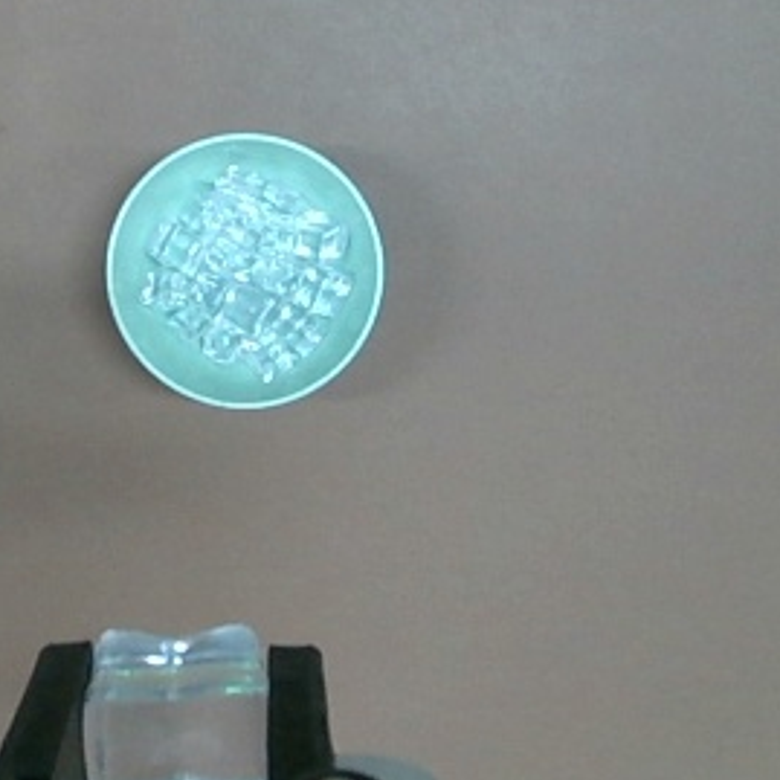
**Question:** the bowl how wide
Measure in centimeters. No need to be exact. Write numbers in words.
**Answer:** Fourteen centimetres.

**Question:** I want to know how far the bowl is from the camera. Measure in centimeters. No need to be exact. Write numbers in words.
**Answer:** Fifty-seven centimetres.

